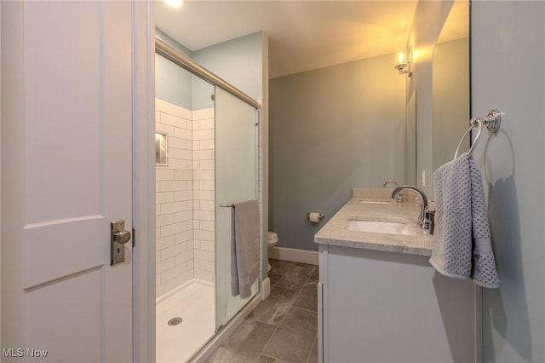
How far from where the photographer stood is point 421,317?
0.87 m

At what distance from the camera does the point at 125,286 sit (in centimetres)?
79

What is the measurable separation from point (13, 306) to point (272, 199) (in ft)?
8.60

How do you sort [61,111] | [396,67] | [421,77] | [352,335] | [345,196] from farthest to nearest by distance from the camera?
[345,196]
[396,67]
[421,77]
[352,335]
[61,111]

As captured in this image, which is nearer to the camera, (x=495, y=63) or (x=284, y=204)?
(x=495, y=63)

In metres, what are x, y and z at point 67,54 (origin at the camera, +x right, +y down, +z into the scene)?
(-0.62, -0.38, 0.64)

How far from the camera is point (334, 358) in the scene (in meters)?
1.02

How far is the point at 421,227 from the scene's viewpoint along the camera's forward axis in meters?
1.16

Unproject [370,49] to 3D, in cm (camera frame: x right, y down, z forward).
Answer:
(110, -147, 236)

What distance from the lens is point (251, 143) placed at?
1.97 m

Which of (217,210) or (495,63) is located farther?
(217,210)

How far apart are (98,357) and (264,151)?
5.45ft

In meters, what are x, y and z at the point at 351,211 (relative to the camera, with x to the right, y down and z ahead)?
(0.62, 0.24, 1.67)

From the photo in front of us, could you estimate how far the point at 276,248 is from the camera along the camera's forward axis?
2.98 meters

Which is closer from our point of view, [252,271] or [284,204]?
[252,271]

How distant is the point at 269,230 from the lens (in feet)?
9.99

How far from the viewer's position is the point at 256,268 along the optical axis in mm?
1820

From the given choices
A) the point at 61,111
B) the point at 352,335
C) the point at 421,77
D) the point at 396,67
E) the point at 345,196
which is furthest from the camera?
the point at 345,196

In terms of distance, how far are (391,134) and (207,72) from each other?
6.89 feet

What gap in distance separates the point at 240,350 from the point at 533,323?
145cm

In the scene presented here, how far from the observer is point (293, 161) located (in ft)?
9.68

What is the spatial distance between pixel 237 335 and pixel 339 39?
9.19 ft

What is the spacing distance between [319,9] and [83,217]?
2.12 metres
